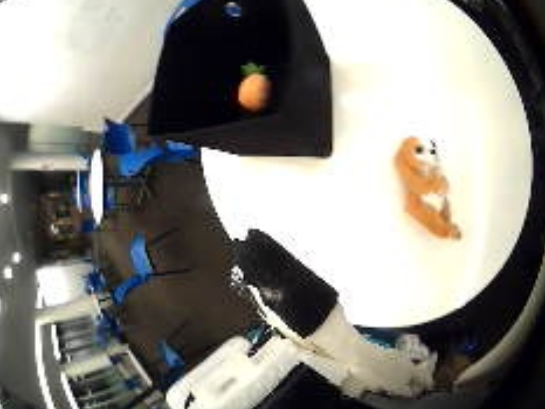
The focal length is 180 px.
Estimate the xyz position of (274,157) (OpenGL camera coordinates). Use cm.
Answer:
(0.8, 12.5, -46.4)

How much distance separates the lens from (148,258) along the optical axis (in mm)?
1471

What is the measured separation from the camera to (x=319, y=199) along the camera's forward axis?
0.423m

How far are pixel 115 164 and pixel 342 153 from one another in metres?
3.903

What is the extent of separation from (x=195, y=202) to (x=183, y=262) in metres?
0.797

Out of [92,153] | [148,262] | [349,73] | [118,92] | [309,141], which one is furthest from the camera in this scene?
[92,153]

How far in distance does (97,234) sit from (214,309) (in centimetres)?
483.7

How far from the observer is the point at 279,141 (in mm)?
252

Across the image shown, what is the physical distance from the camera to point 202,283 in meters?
1.784

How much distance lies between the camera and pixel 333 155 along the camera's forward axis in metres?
0.398

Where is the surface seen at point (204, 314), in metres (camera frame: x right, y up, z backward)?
(-0.749, -1.340, -1.808)

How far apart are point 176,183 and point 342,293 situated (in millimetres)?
2041

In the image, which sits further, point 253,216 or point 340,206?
point 253,216

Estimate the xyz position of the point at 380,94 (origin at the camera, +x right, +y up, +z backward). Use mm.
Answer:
(259, 240, -330)

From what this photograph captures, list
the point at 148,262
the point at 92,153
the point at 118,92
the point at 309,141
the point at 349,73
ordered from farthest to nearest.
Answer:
the point at 92,153 → the point at 118,92 → the point at 148,262 → the point at 349,73 → the point at 309,141

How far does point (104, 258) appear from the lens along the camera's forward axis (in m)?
3.563

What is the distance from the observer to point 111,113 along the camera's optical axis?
86.91 inches

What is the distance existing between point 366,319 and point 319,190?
34.9 centimetres

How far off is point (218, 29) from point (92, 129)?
15.316ft

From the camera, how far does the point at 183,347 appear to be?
2.103m

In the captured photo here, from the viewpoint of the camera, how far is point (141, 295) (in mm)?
2548

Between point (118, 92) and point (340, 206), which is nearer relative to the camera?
point (340, 206)

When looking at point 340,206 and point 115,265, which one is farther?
point 115,265
